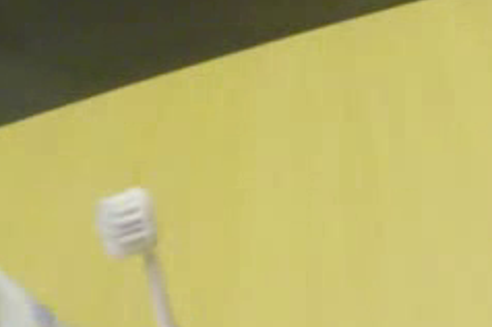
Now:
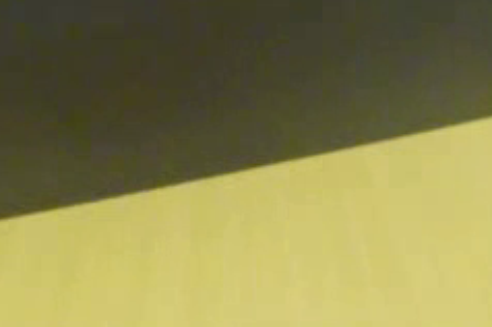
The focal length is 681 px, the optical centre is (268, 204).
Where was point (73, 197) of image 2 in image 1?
[338, 20]
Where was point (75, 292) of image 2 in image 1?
[389, 95]
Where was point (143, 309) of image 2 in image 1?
[480, 98]
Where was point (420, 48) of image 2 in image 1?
out of view
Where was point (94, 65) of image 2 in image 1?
out of view
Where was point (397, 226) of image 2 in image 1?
out of view
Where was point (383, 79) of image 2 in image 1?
out of view
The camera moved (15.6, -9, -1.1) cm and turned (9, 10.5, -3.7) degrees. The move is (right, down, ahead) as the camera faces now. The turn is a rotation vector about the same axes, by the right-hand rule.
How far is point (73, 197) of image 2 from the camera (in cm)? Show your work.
In image 1: (338, 20)
Lens distortion: too large to triangulate
Estimated depth ≈ 66.9 cm
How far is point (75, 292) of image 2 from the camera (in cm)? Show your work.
In image 1: (389, 95)
Lens distortion: too large to triangulate
Estimated depth ≈ 53.0 cm
